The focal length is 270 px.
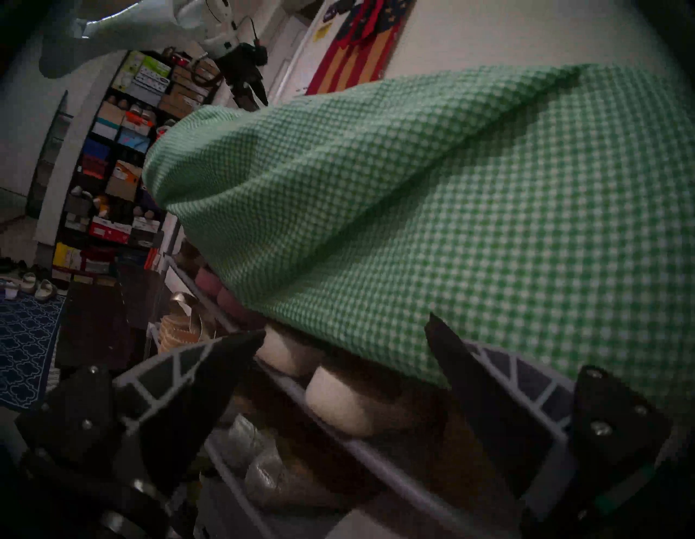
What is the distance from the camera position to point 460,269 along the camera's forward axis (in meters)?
0.136

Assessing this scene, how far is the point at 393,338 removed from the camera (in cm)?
14.9

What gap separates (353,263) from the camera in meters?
0.194

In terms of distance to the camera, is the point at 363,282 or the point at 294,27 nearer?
the point at 363,282

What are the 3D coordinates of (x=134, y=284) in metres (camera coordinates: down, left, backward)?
(0.103, 1.092, -1.255)

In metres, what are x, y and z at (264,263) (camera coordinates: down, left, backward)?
(-0.001, 0.072, -0.237)

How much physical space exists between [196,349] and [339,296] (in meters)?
0.118

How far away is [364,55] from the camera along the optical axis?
77.7 centimetres

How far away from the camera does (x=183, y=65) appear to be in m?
1.580

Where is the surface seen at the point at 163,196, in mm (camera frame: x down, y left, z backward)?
(-101, 265, -362)

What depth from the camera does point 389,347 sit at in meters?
0.149

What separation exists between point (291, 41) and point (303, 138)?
7.055 ft

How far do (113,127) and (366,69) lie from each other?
1.720 m

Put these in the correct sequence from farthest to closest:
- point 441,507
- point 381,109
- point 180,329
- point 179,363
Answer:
point 180,329 → point 381,109 → point 441,507 → point 179,363

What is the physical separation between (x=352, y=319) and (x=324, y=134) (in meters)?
0.156

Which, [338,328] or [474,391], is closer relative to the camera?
[474,391]

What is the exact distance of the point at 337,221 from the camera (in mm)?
195

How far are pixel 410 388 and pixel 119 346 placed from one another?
123.3cm

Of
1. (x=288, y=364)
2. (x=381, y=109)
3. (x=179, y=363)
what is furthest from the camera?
(x=288, y=364)

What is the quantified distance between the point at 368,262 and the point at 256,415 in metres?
0.285

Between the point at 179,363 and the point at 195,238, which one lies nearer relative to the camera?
the point at 179,363

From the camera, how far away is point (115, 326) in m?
1.044

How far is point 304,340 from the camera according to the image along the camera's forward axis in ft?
0.860
